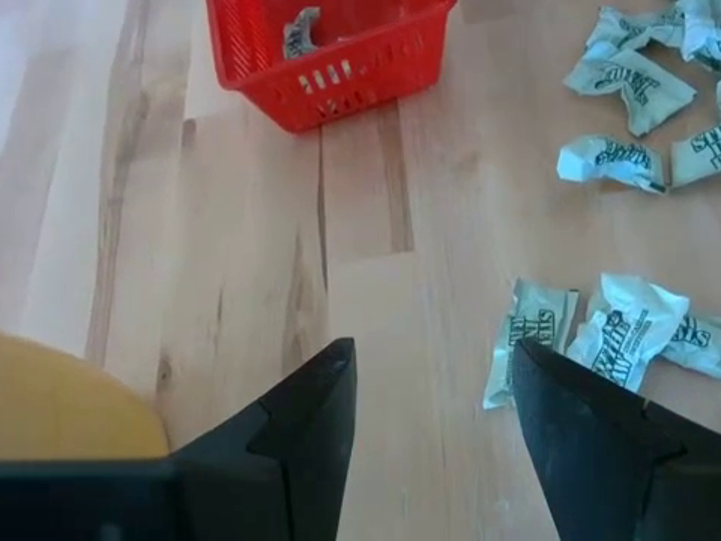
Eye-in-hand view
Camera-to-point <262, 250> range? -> 0.252 m.
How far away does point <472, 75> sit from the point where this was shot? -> Point <472, 75> sits about 0.259 m away.
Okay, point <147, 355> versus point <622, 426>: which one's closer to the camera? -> Point <622, 426>, it seems.
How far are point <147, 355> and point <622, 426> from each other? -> 0.230 m or so.
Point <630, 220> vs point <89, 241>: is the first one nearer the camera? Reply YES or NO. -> YES
